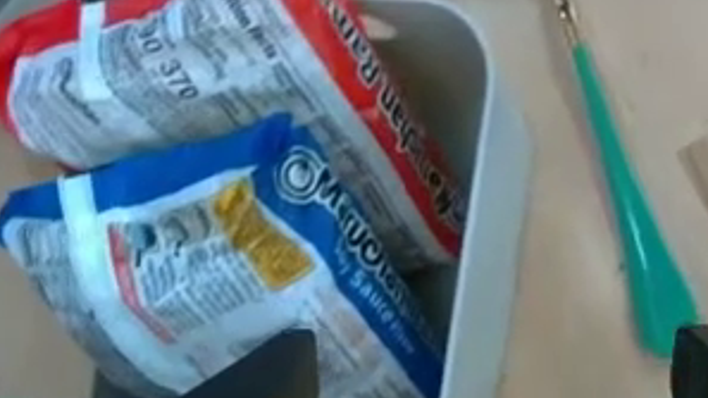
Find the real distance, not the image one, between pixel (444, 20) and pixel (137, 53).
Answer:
3.2 inches
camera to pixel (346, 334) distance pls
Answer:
9.0 inches
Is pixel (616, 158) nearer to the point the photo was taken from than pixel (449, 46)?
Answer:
no
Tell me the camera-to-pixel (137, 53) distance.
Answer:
8.4 inches
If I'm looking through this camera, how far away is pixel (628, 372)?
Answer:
9.9 inches
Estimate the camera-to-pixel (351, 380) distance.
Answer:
9.4 inches
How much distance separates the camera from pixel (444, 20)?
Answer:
8.4 inches
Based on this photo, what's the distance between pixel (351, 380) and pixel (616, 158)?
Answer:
4.6 inches
